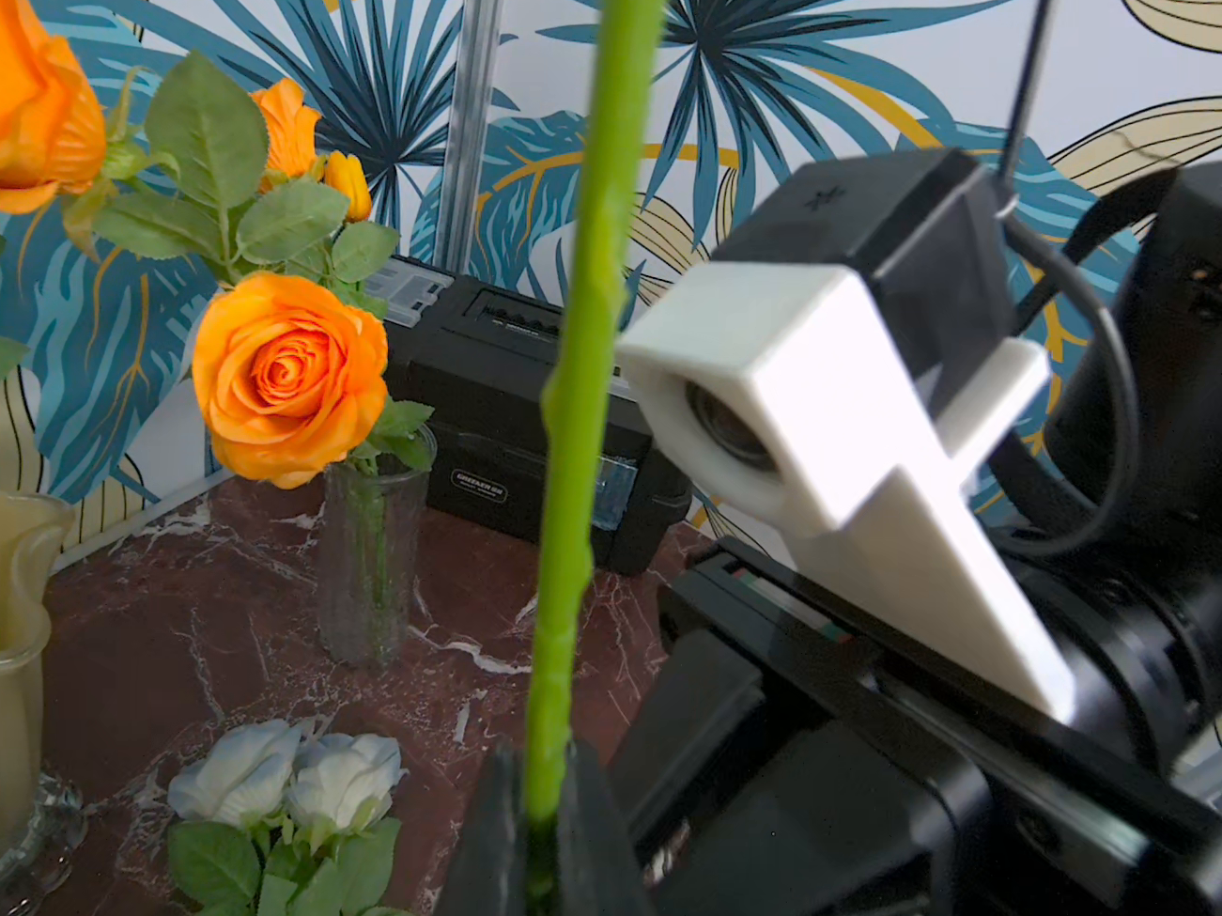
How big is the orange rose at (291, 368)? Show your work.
Real size ≈ 7.0 cm
Edge pixels: (258, 479), (317, 283)
Size in pixels = sqrt((317 - 258)^2 + (479 - 283)^2) = 205 px
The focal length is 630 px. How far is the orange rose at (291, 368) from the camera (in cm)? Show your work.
Depth = focal length * real size / size in pixels = 630 * 7.0 / 205 = 21.5 cm
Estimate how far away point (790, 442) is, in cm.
7.4
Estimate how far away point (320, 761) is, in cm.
40.3
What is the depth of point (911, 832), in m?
0.09
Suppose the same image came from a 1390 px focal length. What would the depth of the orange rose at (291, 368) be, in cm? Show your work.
Depth = focal length * real size / size in pixels = 1390 * 7.0 / 205 = 47.5 cm
